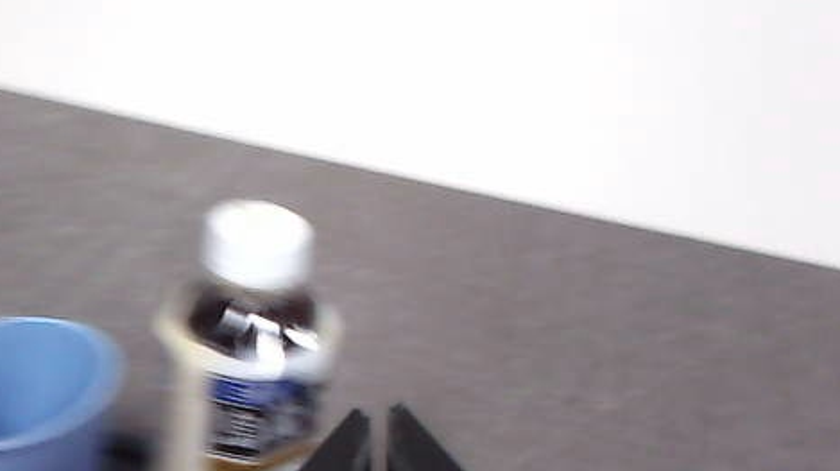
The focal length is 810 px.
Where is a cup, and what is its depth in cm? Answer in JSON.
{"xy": [2, 450], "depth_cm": 29.6}
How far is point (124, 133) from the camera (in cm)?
78.7
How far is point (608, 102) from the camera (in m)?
0.722
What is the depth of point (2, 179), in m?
0.678
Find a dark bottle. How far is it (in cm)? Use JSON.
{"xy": [251, 362], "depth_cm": 26.4}
